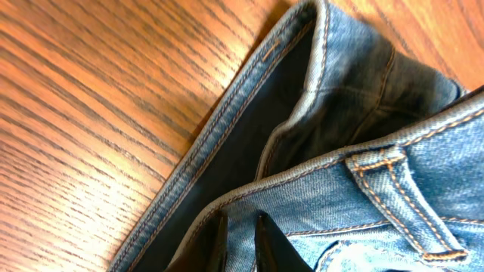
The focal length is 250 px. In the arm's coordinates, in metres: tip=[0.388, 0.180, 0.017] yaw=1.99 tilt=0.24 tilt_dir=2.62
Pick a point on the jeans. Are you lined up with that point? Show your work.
Jeans: pixel (323, 82)
Where the gripper would land: (239, 220)
Error right in the image ≈ 0.025 m
Error up in the image ≈ 0.054 m
Image right, in the arm's axes = (cos(yaw), sin(yaw)) = (cos(1.99), sin(1.99)) = (-0.407, 0.913)
Image up, in the arm's axes = (-sin(yaw), cos(yaw)) = (-0.913, -0.407)
Move = error right × image right + error up × image up = 0.025 × (-0.407, 0.913) + 0.054 × (-0.913, -0.407) = (-0.059, 0.001) m
Target = tip + move = (0.388, 0.180) + (-0.059, 0.001) = (0.329, 0.181) m
Distance to move = √((-0.059)² + 0.001²) = 0.059 m
Lined up (within 0.02 m)? 0.059 ≥ 0.02, so no
